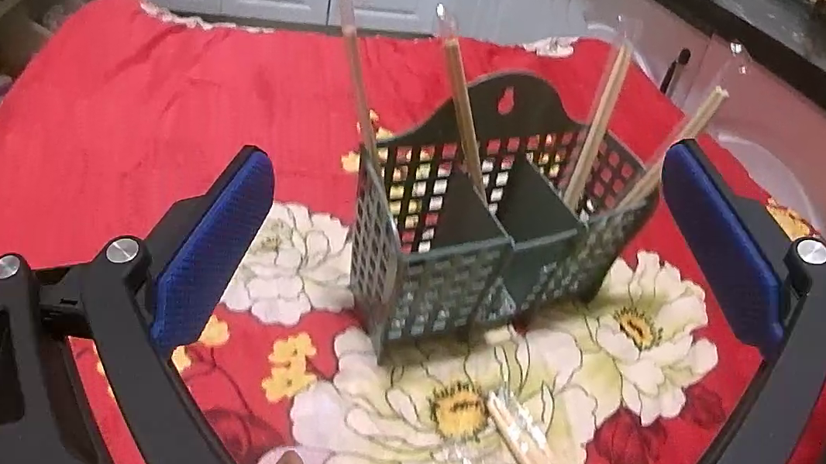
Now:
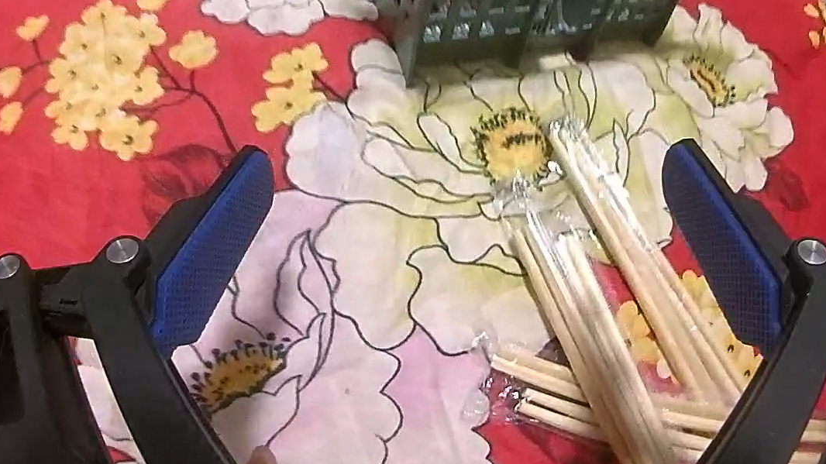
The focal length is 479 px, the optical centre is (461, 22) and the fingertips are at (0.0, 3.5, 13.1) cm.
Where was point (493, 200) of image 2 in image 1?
[442, 449]
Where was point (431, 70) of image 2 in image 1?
[397, 351]
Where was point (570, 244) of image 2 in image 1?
out of view
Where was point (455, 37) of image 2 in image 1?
[413, 333]
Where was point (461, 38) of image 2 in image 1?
[418, 333]
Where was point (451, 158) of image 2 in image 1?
[411, 421]
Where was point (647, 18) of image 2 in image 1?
[581, 286]
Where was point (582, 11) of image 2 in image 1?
[521, 293]
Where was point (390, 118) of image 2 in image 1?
[365, 392]
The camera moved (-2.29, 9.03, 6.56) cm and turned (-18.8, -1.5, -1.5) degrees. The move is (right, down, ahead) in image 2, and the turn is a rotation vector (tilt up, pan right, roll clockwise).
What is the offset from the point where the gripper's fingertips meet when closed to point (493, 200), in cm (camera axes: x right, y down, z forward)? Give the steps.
In image 1: (442, 449)
Lens distortion: too large to triangulate
Estimated depth ≈ 17.9 cm
Right of the camera ≈ 1.3 cm
Down from the camera ≈ 7.0 cm
From the fingertips = (right, down, depth) - fingertips = (1.3, 7.0, 17.9) - (0.0, 3.5, 13.1) = (1.3, 3.5, 4.8) cm
Between the fingers? no
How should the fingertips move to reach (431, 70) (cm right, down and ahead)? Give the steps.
In image 1: (397, 351)
Lens distortion: too large to triangulate
Estimated depth ≈ 22.3 cm
Right of the camera = (x - centre x) × depth / focal length = (431 - 461) × 22.3 / 479 = -1.4 cm
Down from the camera = (y - centre y) × depth / focal length = (70 - 22) × 22.3 / 479 = 2.2 cm
From the fingertips = (right, down, depth) - fingertips = (-1.4, 2.2, 22.3) - (0.0, 3.5, 13.1) = (-1.4, -1.3, 9.2) cm
Between the fingers? no
